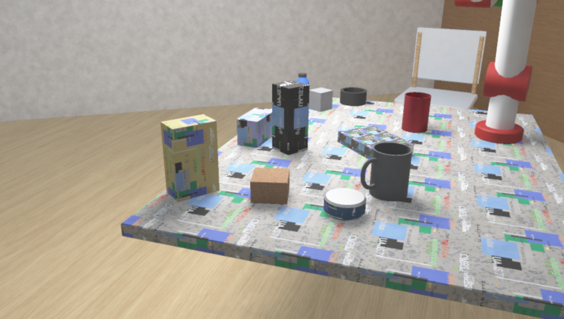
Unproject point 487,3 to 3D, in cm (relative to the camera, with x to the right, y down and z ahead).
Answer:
(67.9, -51.4, 160.7)

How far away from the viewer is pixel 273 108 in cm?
129.8

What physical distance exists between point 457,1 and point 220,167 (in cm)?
102.6

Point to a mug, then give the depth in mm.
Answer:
(388, 171), 1020 mm

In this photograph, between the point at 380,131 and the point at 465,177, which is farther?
the point at 380,131

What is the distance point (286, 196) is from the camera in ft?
3.34

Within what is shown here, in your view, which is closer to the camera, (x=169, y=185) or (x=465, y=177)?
(x=169, y=185)

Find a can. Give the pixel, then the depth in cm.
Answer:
(344,204), 95.2 cm

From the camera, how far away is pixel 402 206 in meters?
1.02

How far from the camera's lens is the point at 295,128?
4.204 ft

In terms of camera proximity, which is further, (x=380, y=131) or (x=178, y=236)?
(x=380, y=131)

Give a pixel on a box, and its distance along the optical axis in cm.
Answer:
(320,99), 166.4 cm

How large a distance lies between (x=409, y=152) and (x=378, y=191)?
0.350 feet

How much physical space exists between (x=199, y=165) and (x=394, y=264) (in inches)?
17.92

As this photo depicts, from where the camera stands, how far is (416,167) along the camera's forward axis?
122.0cm

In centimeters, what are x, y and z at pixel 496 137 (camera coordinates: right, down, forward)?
(61.0, -6.1, 138.6)

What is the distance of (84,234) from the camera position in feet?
7.73

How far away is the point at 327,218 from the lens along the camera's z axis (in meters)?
0.97

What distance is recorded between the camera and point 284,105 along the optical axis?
1257 millimetres

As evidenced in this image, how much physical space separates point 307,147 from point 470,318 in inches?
39.66
